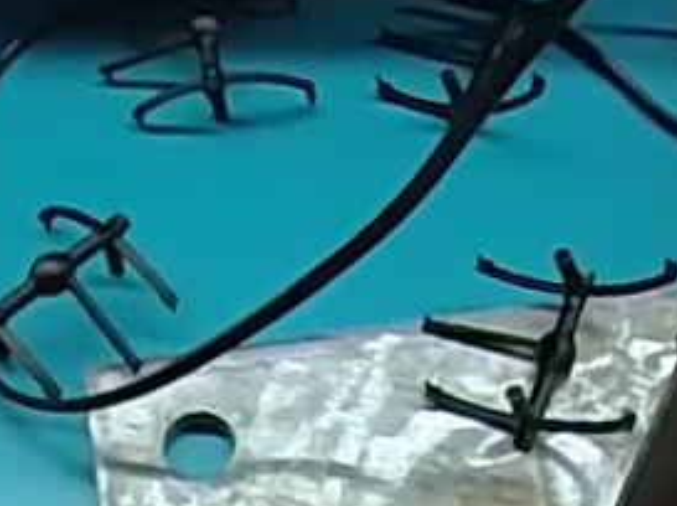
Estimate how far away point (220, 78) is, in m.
0.422
